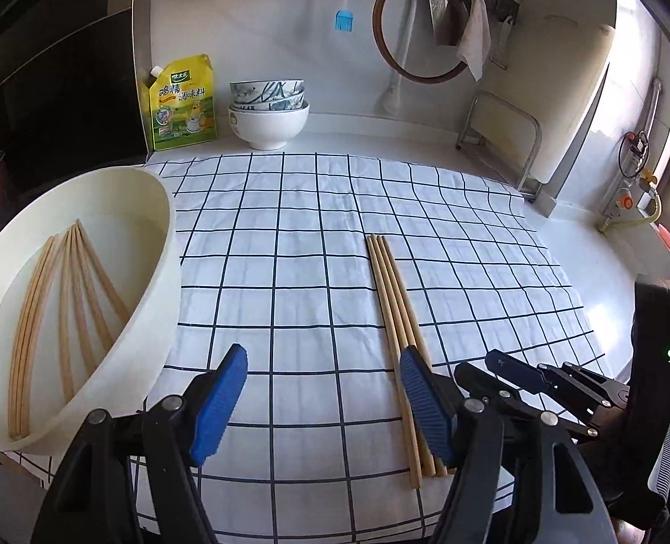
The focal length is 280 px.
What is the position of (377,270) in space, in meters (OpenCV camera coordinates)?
(0.040, -0.002, 0.260)

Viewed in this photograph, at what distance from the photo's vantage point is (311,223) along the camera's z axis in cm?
30.1

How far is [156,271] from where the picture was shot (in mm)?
131

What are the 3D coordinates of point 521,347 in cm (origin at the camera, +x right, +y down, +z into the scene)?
(18.5, 7.3, 22.3)

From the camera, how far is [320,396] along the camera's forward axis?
17.7 cm

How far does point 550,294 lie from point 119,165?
709 millimetres

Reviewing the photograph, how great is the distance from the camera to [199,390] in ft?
0.257

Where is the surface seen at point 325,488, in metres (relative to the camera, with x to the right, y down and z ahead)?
(-0.004, 0.133, 0.133)

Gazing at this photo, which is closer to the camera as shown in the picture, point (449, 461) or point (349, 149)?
point (449, 461)

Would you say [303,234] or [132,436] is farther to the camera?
[303,234]

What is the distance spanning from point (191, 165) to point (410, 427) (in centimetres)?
41.7

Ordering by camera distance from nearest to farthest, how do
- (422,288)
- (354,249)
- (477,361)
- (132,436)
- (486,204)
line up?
1. (132,436)
2. (477,361)
3. (422,288)
4. (354,249)
5. (486,204)

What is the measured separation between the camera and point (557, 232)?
40.8cm

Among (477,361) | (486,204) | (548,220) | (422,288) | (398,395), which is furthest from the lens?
(548,220)

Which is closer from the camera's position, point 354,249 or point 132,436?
point 132,436

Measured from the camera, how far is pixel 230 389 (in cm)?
9.3

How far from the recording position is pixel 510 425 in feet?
0.218

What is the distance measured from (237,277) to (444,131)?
564 mm

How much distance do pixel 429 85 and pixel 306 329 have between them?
1.803ft

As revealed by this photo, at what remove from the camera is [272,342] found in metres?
0.200

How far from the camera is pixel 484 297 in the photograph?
0.859 ft

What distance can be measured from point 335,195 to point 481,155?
401mm

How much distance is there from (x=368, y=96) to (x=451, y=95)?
0.629ft
